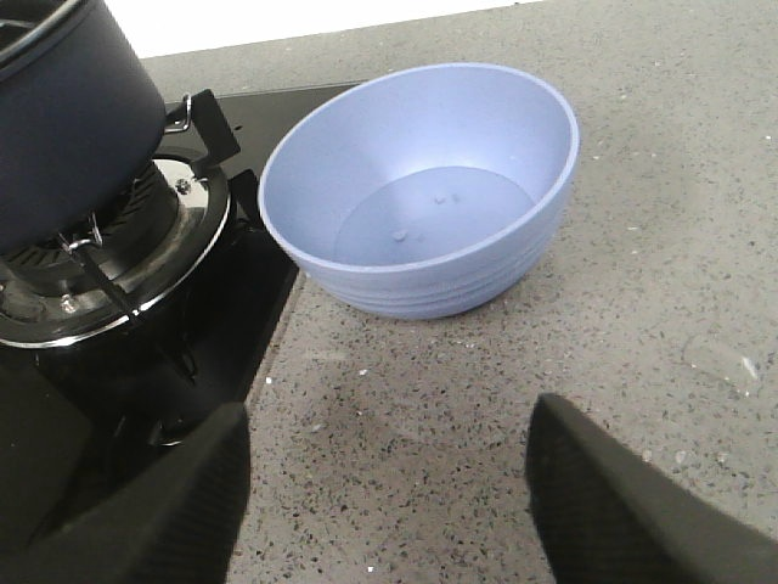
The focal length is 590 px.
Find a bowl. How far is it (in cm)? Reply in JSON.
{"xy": [415, 194], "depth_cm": 34.8}
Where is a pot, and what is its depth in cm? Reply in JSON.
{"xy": [82, 106], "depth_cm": 29.3}
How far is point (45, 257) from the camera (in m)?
0.349
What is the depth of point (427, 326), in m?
0.301
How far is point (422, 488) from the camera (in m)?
0.246
